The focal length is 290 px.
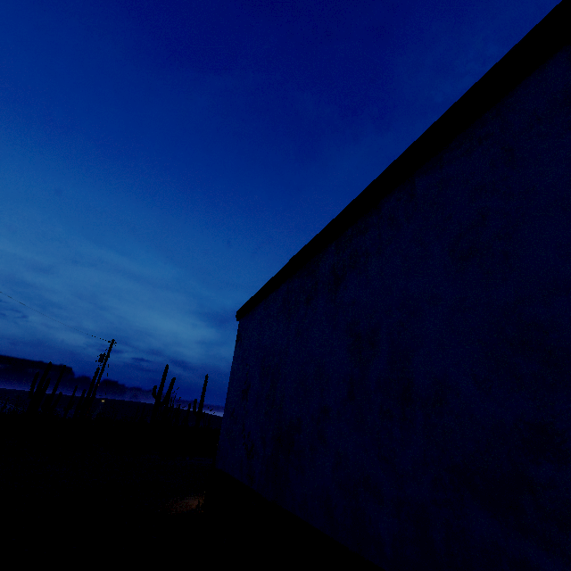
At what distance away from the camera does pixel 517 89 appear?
6.71 ft

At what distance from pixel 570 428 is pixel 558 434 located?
0.06 meters

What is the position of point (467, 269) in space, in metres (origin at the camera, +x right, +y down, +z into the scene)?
(1.29, -0.11, 2.01)

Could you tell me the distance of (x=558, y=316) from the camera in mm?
1484

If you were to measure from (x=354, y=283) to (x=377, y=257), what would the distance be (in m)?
0.40

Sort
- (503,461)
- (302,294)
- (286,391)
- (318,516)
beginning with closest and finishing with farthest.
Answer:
1. (503,461)
2. (318,516)
3. (286,391)
4. (302,294)

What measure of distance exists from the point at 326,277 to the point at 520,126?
2.37 m

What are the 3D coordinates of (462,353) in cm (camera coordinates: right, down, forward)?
(117, 45, 189)

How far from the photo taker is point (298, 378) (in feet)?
12.3

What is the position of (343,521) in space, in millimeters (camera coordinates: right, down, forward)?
(487, 1995, 2414)

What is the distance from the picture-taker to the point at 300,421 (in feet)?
11.3

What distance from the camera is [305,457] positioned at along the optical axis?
124 inches

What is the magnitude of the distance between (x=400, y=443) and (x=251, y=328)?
4.39m

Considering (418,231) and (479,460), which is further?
(418,231)

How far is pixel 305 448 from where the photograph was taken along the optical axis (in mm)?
3186

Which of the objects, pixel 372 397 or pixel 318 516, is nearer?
pixel 372 397

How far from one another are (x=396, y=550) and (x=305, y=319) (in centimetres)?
251

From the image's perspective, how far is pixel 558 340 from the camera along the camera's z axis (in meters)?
1.46

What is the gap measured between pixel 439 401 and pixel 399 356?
1.55 feet

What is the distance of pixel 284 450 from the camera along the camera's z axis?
3590mm

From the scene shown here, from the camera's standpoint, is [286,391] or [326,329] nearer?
[326,329]

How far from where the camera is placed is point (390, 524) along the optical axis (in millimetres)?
2018

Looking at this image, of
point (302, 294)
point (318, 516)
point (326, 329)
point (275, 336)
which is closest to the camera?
point (318, 516)
